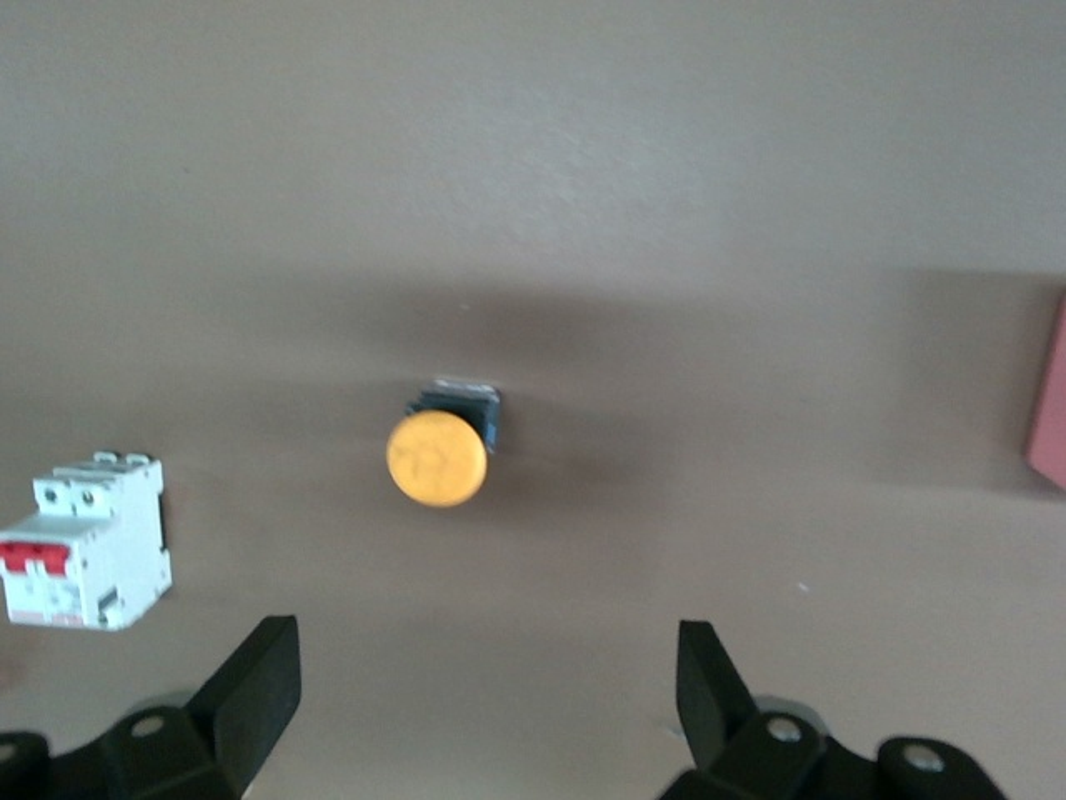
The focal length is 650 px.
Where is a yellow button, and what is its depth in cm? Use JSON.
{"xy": [438, 459], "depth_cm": 25.6}
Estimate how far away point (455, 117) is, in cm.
29.7
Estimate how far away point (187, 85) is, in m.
0.29
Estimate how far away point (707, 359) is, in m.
0.32
